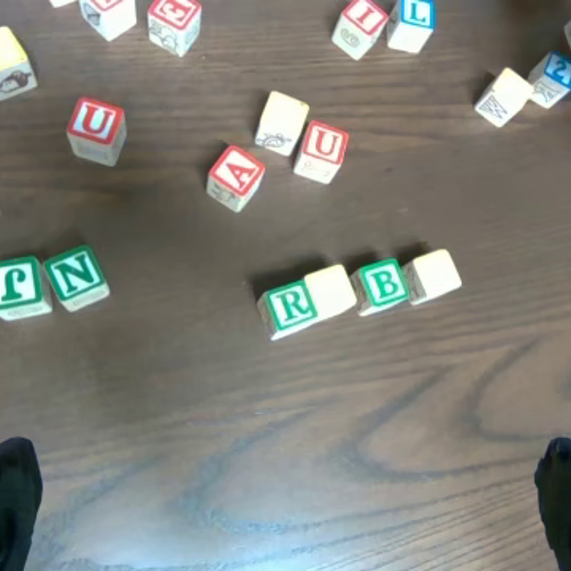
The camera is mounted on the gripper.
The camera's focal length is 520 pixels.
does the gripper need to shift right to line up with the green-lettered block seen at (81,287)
No
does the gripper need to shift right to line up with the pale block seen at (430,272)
Yes
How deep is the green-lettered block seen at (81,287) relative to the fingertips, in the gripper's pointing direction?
Around 211 millimetres
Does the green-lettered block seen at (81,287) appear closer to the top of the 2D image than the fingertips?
Yes
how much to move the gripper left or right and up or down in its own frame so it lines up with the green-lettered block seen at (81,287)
Left: 124 millimetres, down: 68 millimetres
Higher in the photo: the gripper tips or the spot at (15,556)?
The gripper tips
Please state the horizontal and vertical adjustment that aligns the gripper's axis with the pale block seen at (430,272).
Right: 104 millimetres, down: 81 millimetres
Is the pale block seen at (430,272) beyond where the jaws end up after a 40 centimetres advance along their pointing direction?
No
